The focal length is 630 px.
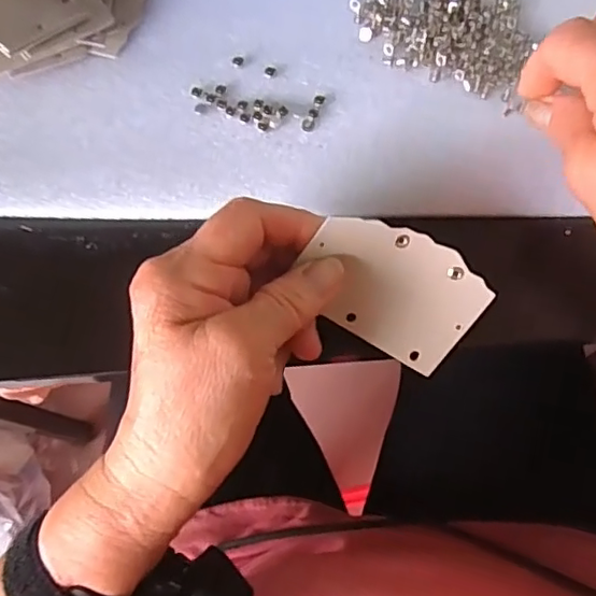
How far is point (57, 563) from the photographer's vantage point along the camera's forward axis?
242mm

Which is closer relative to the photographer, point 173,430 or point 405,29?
point 173,430

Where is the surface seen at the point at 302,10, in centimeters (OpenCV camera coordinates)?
(0.3, -16.2, 35.2)

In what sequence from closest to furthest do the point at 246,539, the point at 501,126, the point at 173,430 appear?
1. the point at 173,430
2. the point at 501,126
3. the point at 246,539

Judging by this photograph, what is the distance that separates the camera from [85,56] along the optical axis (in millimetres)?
351

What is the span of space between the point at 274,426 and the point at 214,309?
30.9cm

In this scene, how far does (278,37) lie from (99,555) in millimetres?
273

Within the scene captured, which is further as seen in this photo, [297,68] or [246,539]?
[246,539]

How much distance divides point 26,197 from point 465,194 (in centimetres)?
22.4

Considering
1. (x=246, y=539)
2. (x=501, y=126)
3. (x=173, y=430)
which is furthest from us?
(x=246, y=539)

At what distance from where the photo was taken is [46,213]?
326 millimetres

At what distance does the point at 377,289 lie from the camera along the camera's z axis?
0.28 meters

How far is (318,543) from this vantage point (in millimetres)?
378

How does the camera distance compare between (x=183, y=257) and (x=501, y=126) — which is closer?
(x=183, y=257)

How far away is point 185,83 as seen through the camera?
34.2 cm

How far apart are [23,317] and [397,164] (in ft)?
0.67

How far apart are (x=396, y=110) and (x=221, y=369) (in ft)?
0.59

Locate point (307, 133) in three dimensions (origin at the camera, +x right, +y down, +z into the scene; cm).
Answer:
(0.5, -8.6, 32.7)

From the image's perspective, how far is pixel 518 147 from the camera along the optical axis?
12.47 inches

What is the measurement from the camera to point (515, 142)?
0.32 meters

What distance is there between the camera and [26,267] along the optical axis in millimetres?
326

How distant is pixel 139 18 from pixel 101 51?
0.098 ft

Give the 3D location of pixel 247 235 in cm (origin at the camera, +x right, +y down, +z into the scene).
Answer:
(-1.9, -2.5, 24.4)
